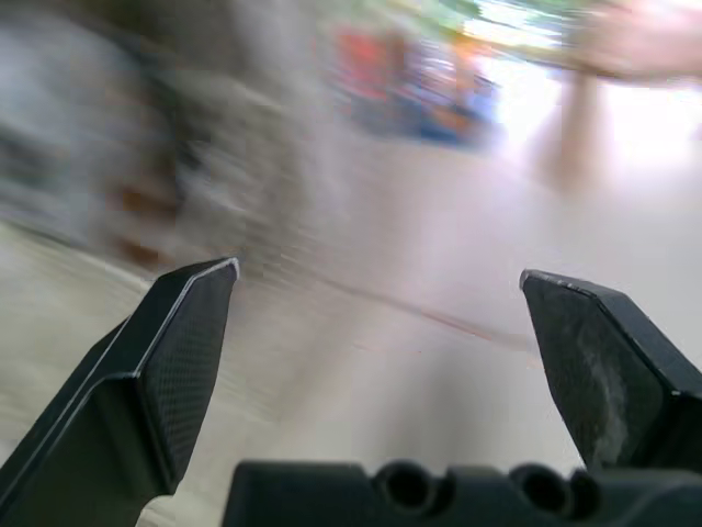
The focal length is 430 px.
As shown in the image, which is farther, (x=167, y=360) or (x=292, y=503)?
(x=167, y=360)

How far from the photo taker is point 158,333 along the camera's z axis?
6.5cm

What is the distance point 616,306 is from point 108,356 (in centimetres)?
8.2

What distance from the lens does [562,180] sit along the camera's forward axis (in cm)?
29.4

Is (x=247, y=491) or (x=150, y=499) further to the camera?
(x=150, y=499)

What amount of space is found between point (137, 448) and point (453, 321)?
8.10 inches

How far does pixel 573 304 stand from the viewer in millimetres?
81

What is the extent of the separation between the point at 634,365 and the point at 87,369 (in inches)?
3.16

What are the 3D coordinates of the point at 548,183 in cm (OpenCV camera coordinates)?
(14.0, -5.4, 29.7)

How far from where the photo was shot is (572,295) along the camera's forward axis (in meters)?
0.08

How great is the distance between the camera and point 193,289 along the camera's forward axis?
0.08 meters

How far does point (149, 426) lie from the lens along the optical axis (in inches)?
2.39

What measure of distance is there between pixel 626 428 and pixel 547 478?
0.87 inches

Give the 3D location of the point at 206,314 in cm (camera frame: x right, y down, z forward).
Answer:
(-2.7, 1.0, 8.1)

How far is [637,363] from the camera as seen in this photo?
6.3cm

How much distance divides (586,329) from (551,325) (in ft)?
0.04

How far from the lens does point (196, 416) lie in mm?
74

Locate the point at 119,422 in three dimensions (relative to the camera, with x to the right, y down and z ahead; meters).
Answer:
(-0.032, 0.022, 0.059)

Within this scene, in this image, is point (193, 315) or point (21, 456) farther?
point (193, 315)

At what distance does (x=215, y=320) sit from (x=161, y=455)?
0.092 ft

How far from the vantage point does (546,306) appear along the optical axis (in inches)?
3.63
